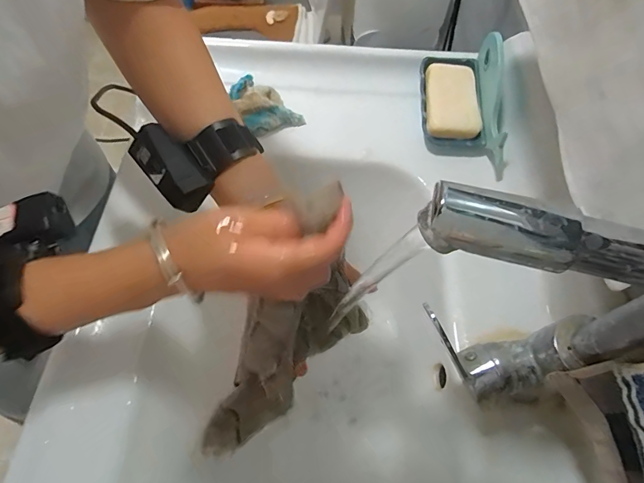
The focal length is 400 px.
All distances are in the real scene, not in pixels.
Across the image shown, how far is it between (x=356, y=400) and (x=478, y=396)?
197 mm

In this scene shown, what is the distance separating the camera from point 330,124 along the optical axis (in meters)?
0.55

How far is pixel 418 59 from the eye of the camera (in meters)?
0.51

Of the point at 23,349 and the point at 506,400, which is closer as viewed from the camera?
the point at 23,349

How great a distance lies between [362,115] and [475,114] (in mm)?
151

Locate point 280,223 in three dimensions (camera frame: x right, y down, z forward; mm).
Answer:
(-25, -11, 244)

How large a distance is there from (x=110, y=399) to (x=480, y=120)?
481 mm

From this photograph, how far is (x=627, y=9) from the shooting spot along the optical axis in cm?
21.8

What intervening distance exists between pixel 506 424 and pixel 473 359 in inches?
3.45

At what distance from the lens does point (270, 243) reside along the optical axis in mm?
235

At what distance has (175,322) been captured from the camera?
40.1 centimetres

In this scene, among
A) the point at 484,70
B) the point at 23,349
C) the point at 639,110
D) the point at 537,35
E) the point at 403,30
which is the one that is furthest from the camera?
the point at 403,30

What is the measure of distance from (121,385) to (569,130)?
414 millimetres

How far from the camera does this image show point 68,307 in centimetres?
23.5

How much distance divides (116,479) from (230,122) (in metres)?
0.31

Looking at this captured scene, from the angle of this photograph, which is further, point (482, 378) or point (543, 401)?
point (543, 401)

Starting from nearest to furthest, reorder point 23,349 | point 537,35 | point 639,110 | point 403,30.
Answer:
point 639,110 → point 23,349 → point 537,35 → point 403,30

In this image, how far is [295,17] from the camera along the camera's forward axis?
3.878 feet

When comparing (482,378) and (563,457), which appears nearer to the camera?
(482,378)

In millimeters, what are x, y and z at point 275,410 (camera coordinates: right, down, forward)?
(-38, 137, 323)

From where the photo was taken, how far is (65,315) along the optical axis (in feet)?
0.77

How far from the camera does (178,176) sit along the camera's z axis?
0.30m

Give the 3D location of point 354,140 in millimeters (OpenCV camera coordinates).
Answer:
(47, -142, 553)
